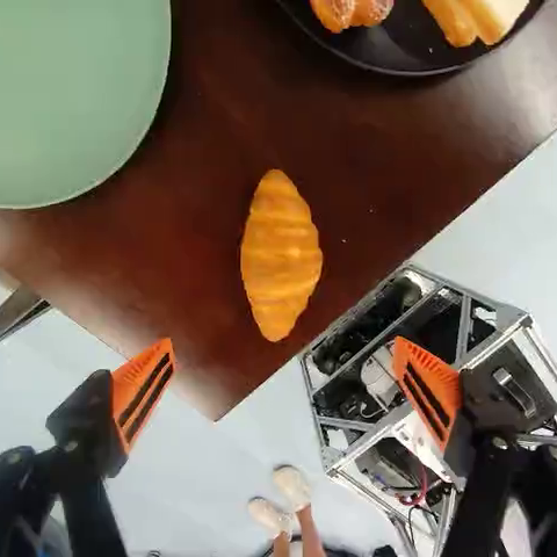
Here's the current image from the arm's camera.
Is the golden croissant too wide for gripper fingers that max out at 10 centimeters? Yes or no? No
For the black plate at x=407, y=45, the stationary target, which direction must the green plate at x=31, y=98 be moved horizontally in the image? Right
Please say whether the black plate at x=407, y=45 appears left or right of the golden croissant in the photo. Right
Assuming the black plate at x=407, y=45 stays put, should the golden croissant be carried down or up in the picture to reach it? Up
In the photo, compared with the green plate at x=31, y=98, is the golden croissant down or up? Down
